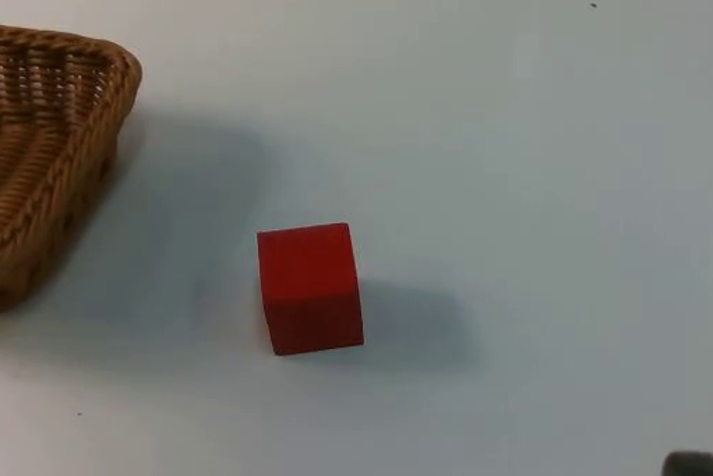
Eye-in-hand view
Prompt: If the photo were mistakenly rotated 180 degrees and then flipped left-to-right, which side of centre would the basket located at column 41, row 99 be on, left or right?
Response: left

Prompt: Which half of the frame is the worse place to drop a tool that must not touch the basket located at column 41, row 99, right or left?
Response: left

